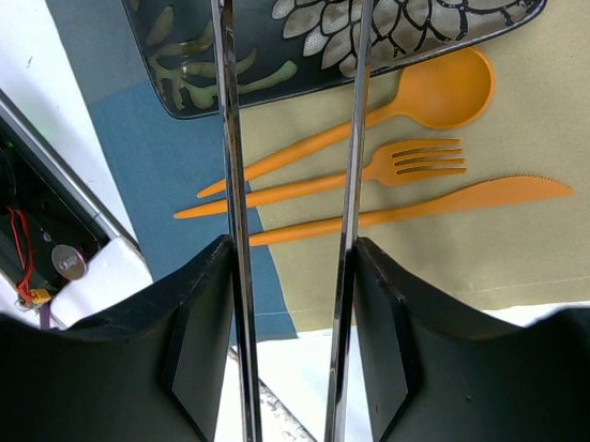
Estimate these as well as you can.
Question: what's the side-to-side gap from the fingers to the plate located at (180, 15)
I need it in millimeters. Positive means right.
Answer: -60

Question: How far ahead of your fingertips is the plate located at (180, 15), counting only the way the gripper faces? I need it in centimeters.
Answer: 12.9

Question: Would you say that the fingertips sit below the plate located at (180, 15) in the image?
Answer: yes

